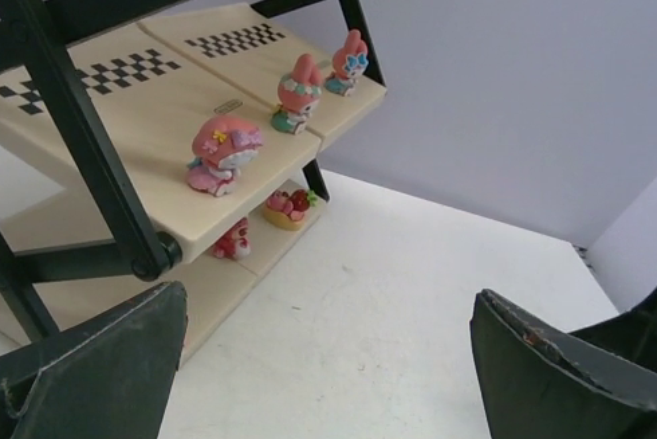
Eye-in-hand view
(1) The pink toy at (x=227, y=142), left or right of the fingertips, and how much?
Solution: 7.5 cm to the left.
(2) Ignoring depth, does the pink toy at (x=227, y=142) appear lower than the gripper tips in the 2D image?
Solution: No.
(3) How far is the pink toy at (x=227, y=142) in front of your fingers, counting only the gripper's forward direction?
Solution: 18.5 cm.
